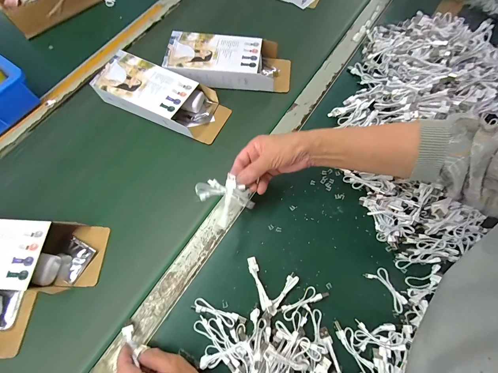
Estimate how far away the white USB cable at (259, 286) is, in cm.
38.3
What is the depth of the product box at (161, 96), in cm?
50.2
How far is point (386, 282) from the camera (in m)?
0.377
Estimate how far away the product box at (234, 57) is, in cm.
53.4
